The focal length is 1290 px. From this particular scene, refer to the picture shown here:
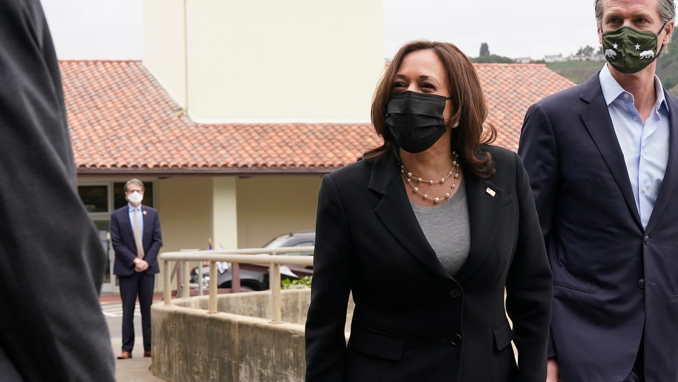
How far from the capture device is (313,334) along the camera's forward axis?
396 centimetres

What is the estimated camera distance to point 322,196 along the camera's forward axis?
158 inches

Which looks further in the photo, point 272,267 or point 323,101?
point 323,101

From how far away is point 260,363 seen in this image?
1072cm

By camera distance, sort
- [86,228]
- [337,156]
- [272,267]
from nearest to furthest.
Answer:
[86,228] → [272,267] → [337,156]

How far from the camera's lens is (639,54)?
4.52 meters

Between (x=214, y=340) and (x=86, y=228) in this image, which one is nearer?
(x=86, y=228)

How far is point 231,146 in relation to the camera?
118 feet

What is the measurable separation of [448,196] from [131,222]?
13013mm

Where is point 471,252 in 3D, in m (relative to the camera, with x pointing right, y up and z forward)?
(0.40, -0.19, 3.93)

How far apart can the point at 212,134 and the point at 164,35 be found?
14.8ft

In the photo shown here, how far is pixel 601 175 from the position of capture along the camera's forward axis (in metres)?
4.45

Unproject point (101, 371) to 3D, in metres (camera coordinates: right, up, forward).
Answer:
(-0.36, -0.27, 1.94)

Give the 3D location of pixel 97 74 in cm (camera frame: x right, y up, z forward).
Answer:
(-771, 371, 4104)

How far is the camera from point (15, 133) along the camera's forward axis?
6.09 ft

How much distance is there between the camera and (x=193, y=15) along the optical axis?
3630cm

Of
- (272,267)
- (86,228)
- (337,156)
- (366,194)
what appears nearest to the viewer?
(86,228)

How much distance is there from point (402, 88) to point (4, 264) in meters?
2.44

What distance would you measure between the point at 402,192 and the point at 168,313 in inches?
401

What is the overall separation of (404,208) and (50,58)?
2.04 m

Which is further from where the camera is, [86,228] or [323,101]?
[323,101]

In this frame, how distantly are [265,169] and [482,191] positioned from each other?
31.0 meters

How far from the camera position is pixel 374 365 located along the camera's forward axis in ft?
12.8
